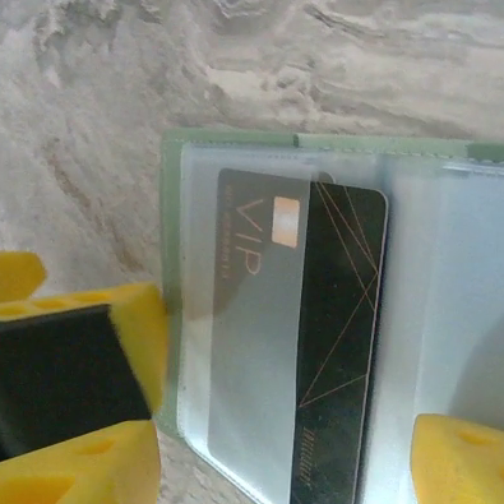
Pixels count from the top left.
Prompt: Would the pale green card holder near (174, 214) remain out ahead of the end effector after it moves 6 inches forward?
Response: No

Prompt: Self-check: in my camera frame, up or down to aim at the pale green card holder?
Response: up

Prompt: Does the pale green card holder sit on the left-hand side of the gripper in this picture?
Response: Yes

Prompt: from the fingertips, is the dark glossy VIP card under 0.5 inches away
Response: No

